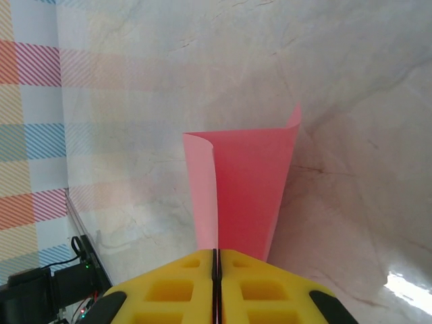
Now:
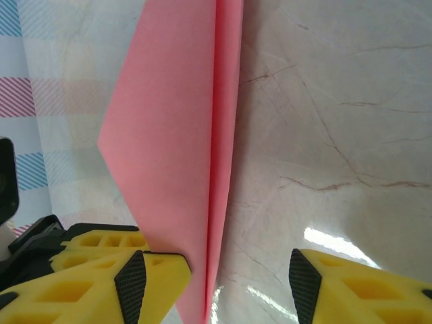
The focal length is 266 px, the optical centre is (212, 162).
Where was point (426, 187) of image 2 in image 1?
out of view
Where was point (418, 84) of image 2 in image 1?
out of view
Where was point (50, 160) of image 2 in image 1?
[71, 136]
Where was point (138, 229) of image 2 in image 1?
moved
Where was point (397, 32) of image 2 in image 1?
out of view
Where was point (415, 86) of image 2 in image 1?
out of view
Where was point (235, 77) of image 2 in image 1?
[287, 162]
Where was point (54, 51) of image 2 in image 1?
[89, 36]
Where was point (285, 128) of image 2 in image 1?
[330, 227]
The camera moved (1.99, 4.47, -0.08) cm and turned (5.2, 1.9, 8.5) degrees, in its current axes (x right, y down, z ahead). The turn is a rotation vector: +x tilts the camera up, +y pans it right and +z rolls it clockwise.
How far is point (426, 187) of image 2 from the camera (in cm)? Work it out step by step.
In image 1: out of view, so can't triangulate
Depth by eye ≈ 7.8 cm
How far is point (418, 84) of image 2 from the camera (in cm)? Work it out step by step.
In image 1: out of view, so can't triangulate
Depth by eye ≈ 7.6 cm
